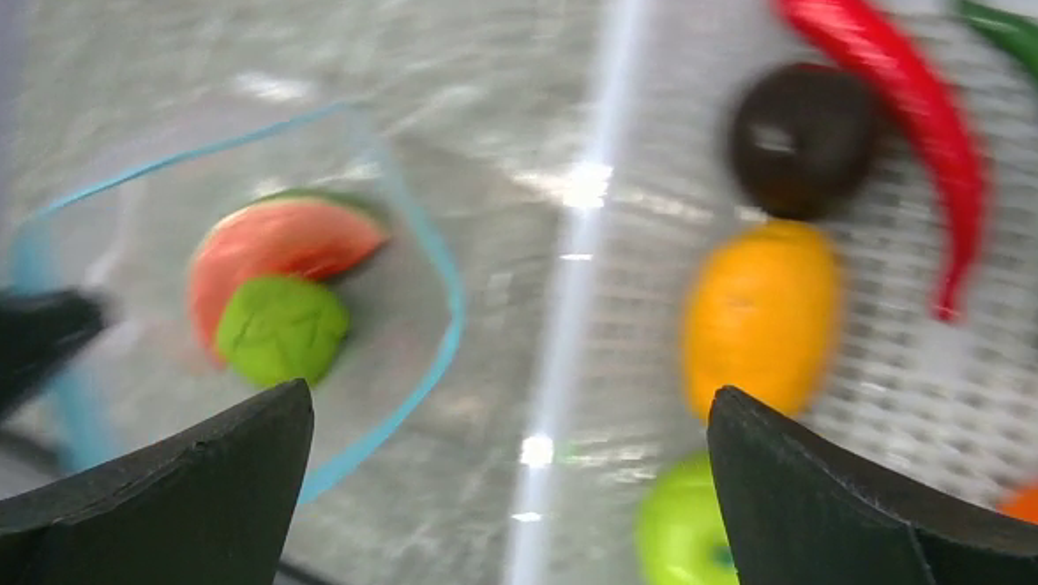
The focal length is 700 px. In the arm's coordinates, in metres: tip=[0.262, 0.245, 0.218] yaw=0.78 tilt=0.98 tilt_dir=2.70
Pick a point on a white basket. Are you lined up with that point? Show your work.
White basket: at (964, 407)
Spot straight below the gripper: (685, 368)
Error right in the image ≈ 0.099 m
Error up in the image ≈ -0.016 m
Image right, in the arm's axes = (cos(yaw), sin(yaw)) = (cos(0.78), sin(0.78)) = (0.711, 0.703)
Image up, in the arm's axes = (-sin(yaw), cos(yaw)) = (-0.703, 0.711)
Move = error right × image right + error up × image up = 0.099 × (0.711, 0.703) + (-0.016) × (-0.703, 0.711) = (0.082, 0.058) m
Goal = tip + move = (0.262, 0.245) + (0.082, 0.058) = (0.344, 0.303) m
Distance to move = √(0.082² + 0.058²) = 0.100 m
Lined up (within 0.02 m)? 0.100 ≥ 0.02, so no
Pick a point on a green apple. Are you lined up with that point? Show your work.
Green apple: at (689, 575)
Spot straight below the gripper: (685, 368)
Error right in the image ≈ 0.005 m
Error up in the image ≈ -0.076 m
Image right, in the arm's axes = (cos(yaw), sin(yaw)) = (cos(0.78), sin(0.78)) = (0.711, 0.703)
Image up, in the arm's axes = (-sin(yaw), cos(yaw)) = (-0.703, 0.711)
Move = error right × image right + error up × image up = 0.005 × (0.711, 0.703) + (-0.076) × (-0.703, 0.711) = (0.057, -0.051) m
Goal = tip + move = (0.262, 0.245) + (0.057, -0.051) = (0.319, 0.194) m
Distance to move = √(0.057² + (-0.051)²) = 0.076 m
Lined up (within 0.02 m)? 0.076 ≥ 0.02, so no
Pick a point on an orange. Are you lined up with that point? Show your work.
Orange: at (768, 292)
Spot straight below the gripper: (685, 368)
Error right in the image ≈ 0.032 m
Error up in the image ≈ 0.028 m
Image right, in the arm's axes = (cos(yaw), sin(yaw)) = (cos(0.78), sin(0.78)) = (0.711, 0.703)
Image up, in the arm's axes = (-sin(yaw), cos(yaw)) = (-0.703, 0.711)
Move = error right × image right + error up × image up = 0.032 × (0.711, 0.703) + 0.028 × (-0.703, 0.711) = (0.003, 0.042) m
Goal = tip + move = (0.262, 0.245) + (0.003, 0.042) = (0.265, 0.287) m
Distance to move = √(0.003² + 0.042²) = 0.042 m
Lined up (within 0.02 m)? 0.042 ≥ 0.02, so no
